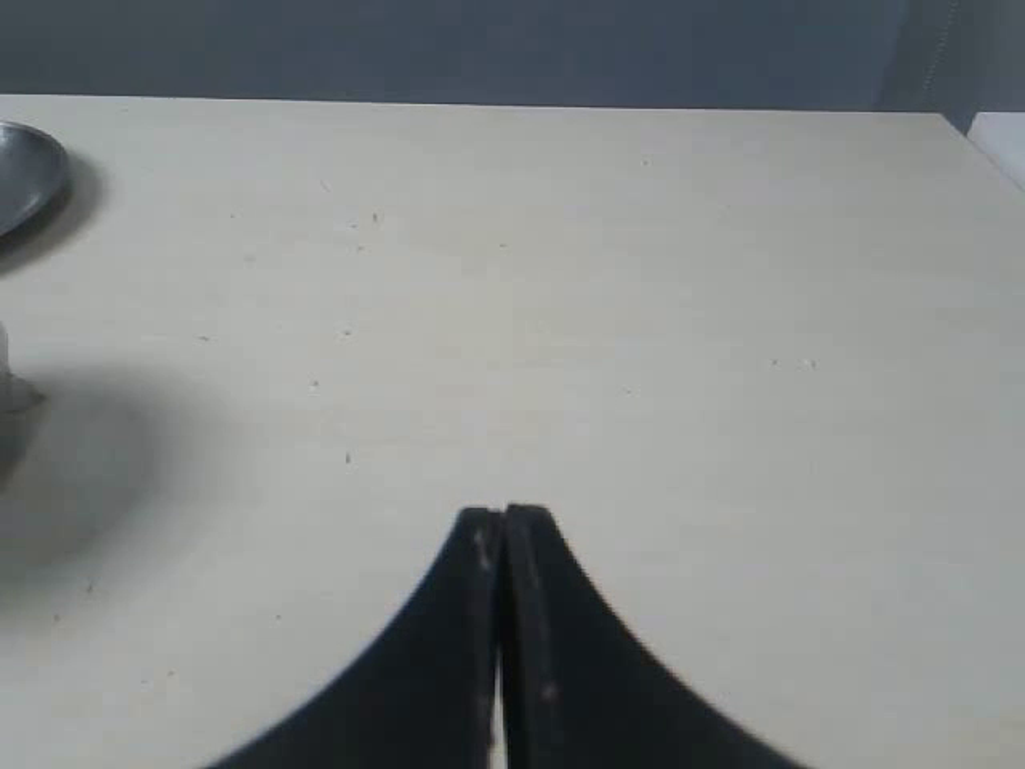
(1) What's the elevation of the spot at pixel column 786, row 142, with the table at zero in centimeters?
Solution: 0.0 cm
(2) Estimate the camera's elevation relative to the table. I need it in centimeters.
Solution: 26.1 cm
